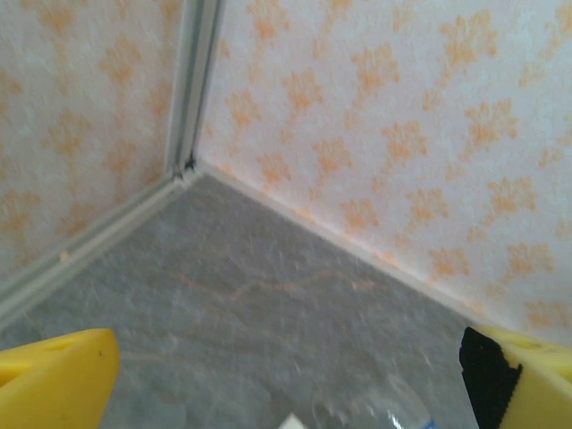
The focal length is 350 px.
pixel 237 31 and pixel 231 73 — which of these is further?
pixel 231 73

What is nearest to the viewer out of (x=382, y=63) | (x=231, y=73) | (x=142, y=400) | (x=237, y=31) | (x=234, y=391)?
(x=142, y=400)

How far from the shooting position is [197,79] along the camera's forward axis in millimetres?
477

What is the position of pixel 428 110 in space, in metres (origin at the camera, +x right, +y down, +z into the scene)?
(0.170, -0.122, 0.405)

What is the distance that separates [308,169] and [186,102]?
19.7cm

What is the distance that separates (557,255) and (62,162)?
0.583m

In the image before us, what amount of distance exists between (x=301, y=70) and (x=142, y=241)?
0.283 meters

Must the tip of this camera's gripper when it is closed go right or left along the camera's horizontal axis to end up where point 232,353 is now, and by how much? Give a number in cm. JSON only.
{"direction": "left", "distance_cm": 4.8}

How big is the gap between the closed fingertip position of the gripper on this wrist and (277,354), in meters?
0.280

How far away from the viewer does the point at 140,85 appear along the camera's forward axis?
41.2cm

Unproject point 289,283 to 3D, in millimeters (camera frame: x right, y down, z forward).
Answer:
(9, 82, 423)

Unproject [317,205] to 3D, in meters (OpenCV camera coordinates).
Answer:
(0.054, -0.015, 0.530)

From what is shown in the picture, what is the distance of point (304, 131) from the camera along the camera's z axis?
0.480 metres

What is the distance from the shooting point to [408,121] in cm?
42.0

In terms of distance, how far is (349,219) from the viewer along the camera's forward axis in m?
0.520

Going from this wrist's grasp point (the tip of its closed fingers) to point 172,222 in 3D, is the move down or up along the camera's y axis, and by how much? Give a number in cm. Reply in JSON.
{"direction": "up", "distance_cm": 2.5}

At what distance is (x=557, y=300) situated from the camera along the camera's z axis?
0.459 metres

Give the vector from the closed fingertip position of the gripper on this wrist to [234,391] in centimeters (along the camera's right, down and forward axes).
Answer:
(-4.3, 12.4, 22.1)

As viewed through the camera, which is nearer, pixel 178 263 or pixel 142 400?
pixel 142 400

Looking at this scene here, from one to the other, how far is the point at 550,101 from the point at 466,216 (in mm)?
156

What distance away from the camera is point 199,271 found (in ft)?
1.301

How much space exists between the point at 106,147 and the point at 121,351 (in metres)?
0.236

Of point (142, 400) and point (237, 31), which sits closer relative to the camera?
point (142, 400)

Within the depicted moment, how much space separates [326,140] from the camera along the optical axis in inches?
18.63

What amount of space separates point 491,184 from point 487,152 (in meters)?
0.042

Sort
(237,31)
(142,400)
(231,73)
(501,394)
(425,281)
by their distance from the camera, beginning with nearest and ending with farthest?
(501,394) < (142,400) < (237,31) < (231,73) < (425,281)

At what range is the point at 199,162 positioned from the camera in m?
0.566
